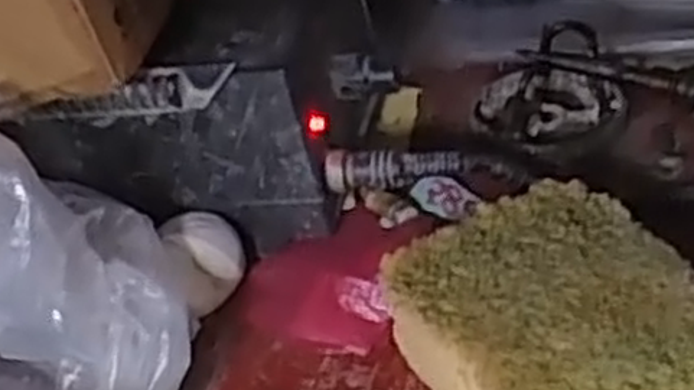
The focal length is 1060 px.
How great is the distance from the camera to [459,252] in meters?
0.367

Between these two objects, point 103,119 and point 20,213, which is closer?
point 20,213

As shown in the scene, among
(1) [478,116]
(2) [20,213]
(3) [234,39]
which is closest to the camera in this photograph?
(2) [20,213]

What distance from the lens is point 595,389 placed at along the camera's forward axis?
31.1 cm

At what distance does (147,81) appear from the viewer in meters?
0.403

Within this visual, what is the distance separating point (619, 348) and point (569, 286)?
0.031 meters

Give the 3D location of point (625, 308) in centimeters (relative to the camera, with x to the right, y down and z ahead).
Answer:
(8.8, 3.6, 33.3)

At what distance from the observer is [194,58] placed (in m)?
0.404

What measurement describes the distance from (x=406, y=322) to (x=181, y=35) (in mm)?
145

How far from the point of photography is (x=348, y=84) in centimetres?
44.1

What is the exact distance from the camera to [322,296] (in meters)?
0.406

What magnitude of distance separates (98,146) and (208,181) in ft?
0.151

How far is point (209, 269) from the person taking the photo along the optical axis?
405 millimetres

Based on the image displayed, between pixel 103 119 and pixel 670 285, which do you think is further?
pixel 103 119

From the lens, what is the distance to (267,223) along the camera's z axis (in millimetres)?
427

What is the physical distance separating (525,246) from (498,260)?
1.2 cm

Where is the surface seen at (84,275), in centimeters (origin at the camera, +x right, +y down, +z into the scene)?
(-8.6, 2.6, 34.7)

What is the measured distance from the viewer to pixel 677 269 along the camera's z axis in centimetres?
34.3

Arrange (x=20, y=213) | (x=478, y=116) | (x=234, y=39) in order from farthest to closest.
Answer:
(x=478, y=116) → (x=234, y=39) → (x=20, y=213)

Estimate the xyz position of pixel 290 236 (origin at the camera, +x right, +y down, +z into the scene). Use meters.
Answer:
(-0.023, 0.017, 0.431)

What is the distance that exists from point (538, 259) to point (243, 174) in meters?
0.124

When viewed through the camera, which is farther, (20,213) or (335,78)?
(335,78)

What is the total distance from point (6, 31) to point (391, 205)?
16.8 centimetres
